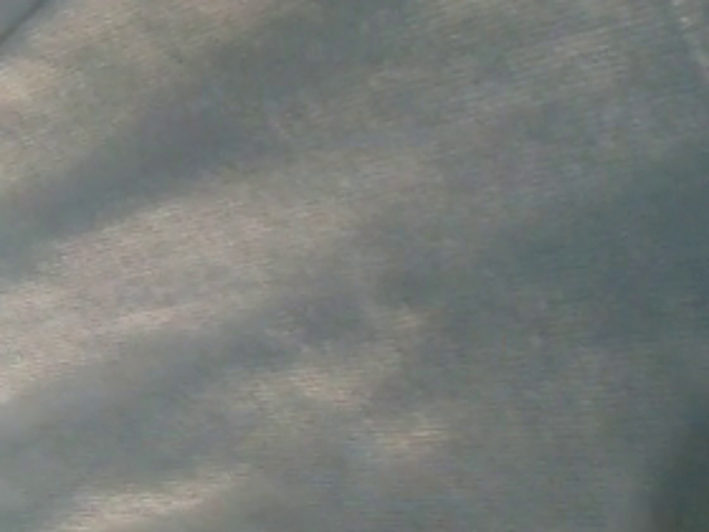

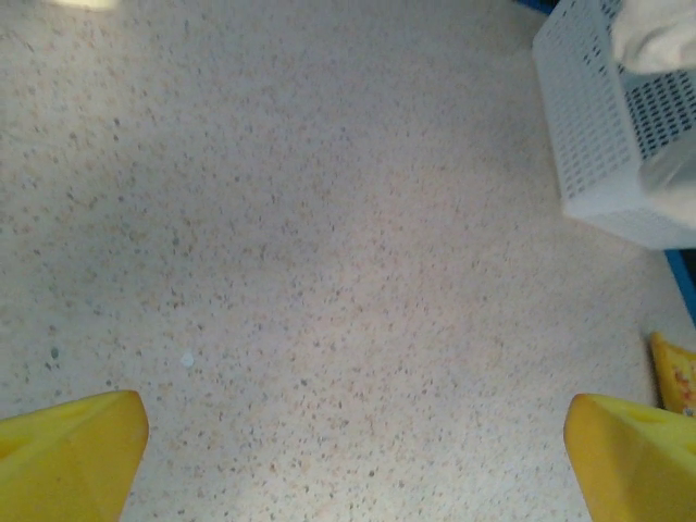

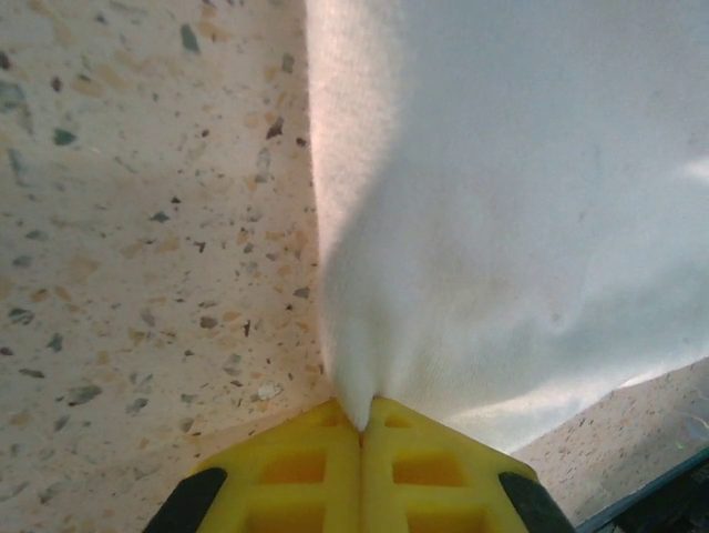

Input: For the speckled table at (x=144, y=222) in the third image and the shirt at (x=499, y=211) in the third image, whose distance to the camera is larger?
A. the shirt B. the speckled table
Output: A
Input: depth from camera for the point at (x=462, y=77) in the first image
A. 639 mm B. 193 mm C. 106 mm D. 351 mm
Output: C
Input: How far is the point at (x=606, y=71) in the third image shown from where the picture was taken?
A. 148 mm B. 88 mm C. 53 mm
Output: B
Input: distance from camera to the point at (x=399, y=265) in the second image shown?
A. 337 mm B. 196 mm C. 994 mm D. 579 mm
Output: A
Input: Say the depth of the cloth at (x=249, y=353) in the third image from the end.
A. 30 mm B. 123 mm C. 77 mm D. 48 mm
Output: B
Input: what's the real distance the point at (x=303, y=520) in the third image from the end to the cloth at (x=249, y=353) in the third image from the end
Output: 23 mm
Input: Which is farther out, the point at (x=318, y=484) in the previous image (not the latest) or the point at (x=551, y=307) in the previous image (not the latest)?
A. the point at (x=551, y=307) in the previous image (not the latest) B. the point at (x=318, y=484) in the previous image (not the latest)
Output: A
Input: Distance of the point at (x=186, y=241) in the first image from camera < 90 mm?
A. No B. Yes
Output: A
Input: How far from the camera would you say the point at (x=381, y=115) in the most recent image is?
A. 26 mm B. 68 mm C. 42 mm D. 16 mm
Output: B
